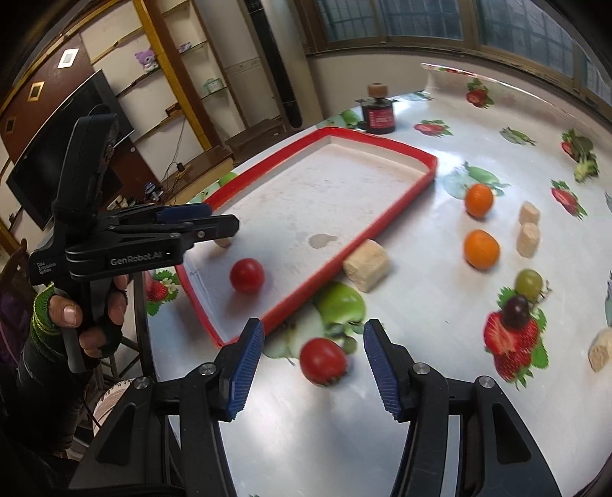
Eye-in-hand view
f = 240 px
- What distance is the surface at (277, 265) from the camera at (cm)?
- 22.9 centimeters.
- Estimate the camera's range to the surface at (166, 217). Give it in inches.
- 7.6 inches.
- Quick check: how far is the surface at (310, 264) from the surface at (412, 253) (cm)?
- 9.6 centimeters.
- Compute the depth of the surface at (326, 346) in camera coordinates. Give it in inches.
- 5.8 inches.
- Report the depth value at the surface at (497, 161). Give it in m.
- 0.248 meters.
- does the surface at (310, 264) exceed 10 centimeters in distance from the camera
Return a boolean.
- True
